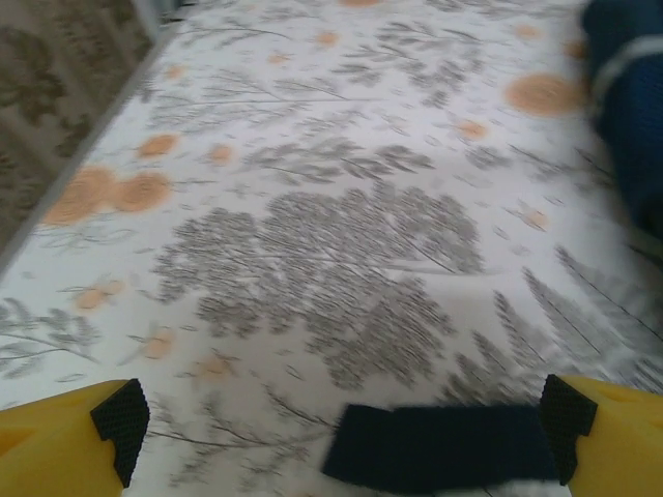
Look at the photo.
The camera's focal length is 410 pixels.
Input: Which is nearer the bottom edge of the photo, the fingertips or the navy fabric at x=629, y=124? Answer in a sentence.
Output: The fingertips are closer to the bottom edge than the navy fabric at x=629, y=124.
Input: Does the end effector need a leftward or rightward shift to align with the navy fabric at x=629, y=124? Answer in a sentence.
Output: Horizontally, the navy fabric at x=629, y=124 is offset from the gripper to the right.
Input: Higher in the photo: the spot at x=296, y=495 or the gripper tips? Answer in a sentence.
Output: The gripper tips are higher in the photo.
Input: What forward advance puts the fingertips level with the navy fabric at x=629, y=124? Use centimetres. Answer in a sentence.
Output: For the fingertips to be even with the navy fabric at x=629, y=124, the arm must advance 11.0 cm.
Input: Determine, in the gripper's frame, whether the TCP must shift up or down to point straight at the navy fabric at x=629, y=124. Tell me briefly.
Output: Shift up.
